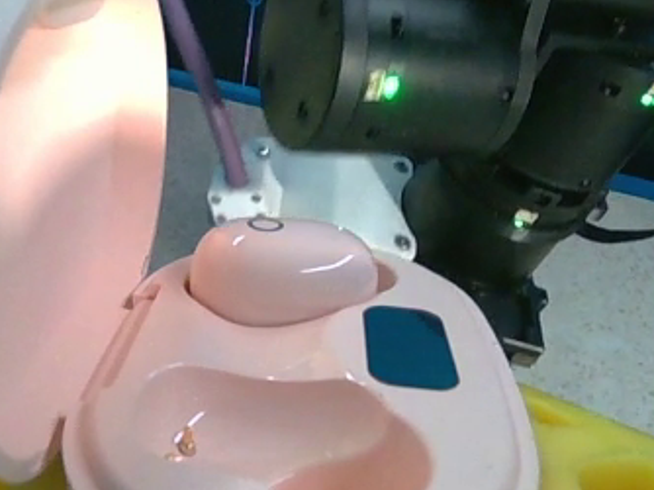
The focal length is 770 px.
<question>In the camera view, does sliding the pink earbud at (263, 271) away from the lid at (6, 159) mean moving it left or right?</question>
<answer>Right</answer>
<question>After swapping the positions of the lid at (6, 159) and the pink earbud at (263, 271) in an editor, which side of the pink earbud at (263, 271) is the lid at (6, 159) on, left or right?</question>
<answer>Right</answer>
<question>If the gripper ignored the item closer to the image's top edge, which of the pink earbud at (263, 271) or the lid at (6, 159) would it pick?</question>
<answer>The pink earbud</answer>
